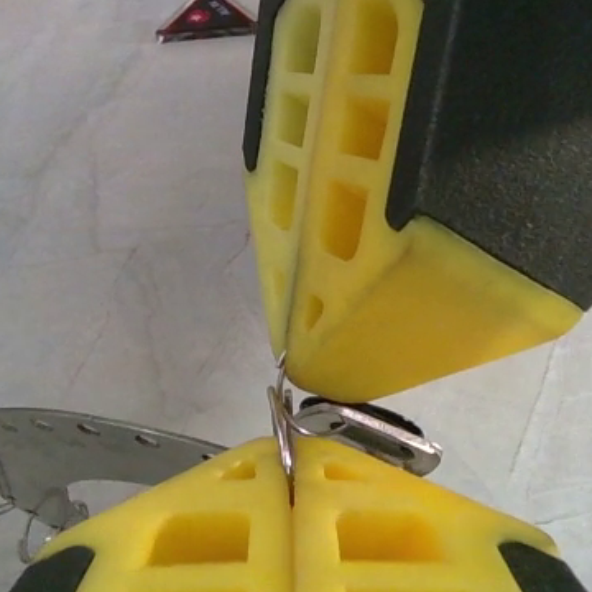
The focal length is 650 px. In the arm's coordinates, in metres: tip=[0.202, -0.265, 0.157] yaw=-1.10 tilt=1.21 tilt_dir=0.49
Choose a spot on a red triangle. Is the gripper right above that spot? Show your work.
Red triangle: at (203, 15)
Going straight down, the gripper lands: below the image
Gap right in the image ~ -0.061 m
Gap up in the image ~ 0.358 m
Image right, in the arm's axes = (cos(yaw), sin(yaw)) = (cos(-1.10), sin(-1.10)) = (0.454, -0.891)
Image up, in the arm's axes = (-sin(yaw), cos(yaw)) = (0.891, 0.454)
Move = gap right * image right + gap up * image up = -0.061 * (0.454, -0.891) + 0.358 * (0.891, 0.454) = (0.291, 0.217) m
Goal = tip + move = (0.202, -0.265) + (0.291, 0.217) = (0.493, -0.048) m
Length of the move = sqrt(0.291**2 + 0.217**2) = 0.363 m
Lined up (within 0.02 m)? 0.363 >= 0.02, so no
